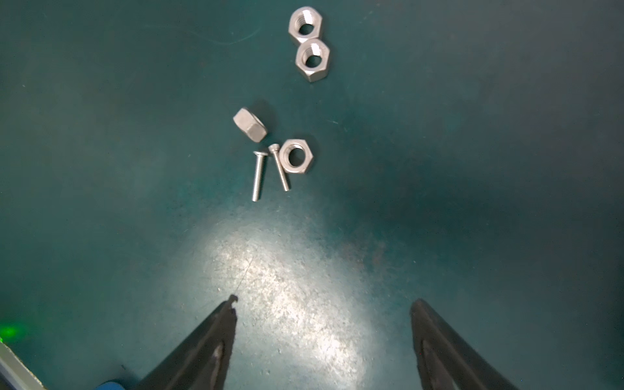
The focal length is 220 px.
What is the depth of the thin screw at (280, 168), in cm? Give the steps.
Real size ≈ 3.6 cm
Endpoints: (273, 144), (288, 190)
Size in the image = √((288 - 273)² + (190 - 144)²) = 48 px
Distance from the camera = focal length × real size / size in the image = 220 × 3.6 / 48 = 16.5 cm
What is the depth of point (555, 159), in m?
0.157
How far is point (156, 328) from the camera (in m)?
0.185
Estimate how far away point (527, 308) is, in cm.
15.7
